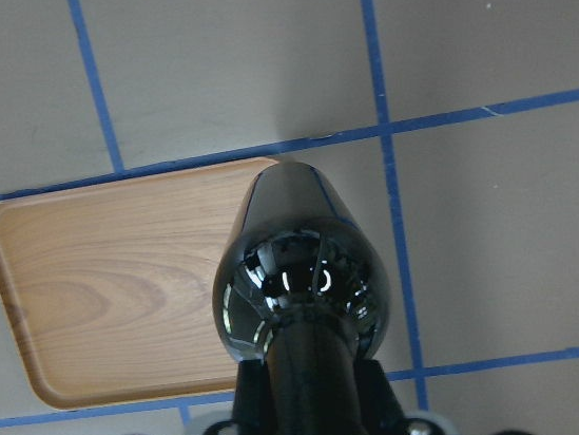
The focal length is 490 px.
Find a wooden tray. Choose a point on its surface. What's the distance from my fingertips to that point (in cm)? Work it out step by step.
Where the fingertips would meet: pixel (308, 391), depth ≈ 16.0 cm
Wooden tray: pixel (104, 267), depth ≈ 46.4 cm
Ahead = object depth − fingertip depth = 46.4 − 16.0 = 30.4 cm
Right of the fingertips ≈ -17.1 cm
Down from the fingertips ≈ -0.7 cm
Total distance = √(ahead² + right² + down²) = √(30.4² + (-17.1)² + (-0.7)²) = 34.9 cm
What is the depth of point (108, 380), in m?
0.50
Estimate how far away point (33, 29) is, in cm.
41.3
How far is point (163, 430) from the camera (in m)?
0.51
